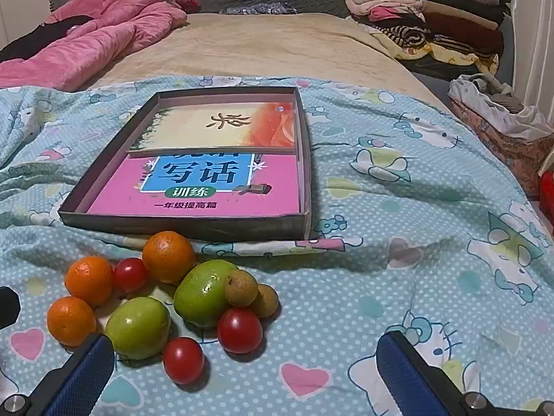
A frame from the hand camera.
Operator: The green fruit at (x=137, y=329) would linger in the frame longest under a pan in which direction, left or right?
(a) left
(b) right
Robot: a
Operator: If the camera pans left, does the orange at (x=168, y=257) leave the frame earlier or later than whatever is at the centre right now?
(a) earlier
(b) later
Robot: b
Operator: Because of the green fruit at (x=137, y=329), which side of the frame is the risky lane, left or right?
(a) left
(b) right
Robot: a
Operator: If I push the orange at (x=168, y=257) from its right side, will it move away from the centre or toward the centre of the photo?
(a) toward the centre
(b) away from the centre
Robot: b
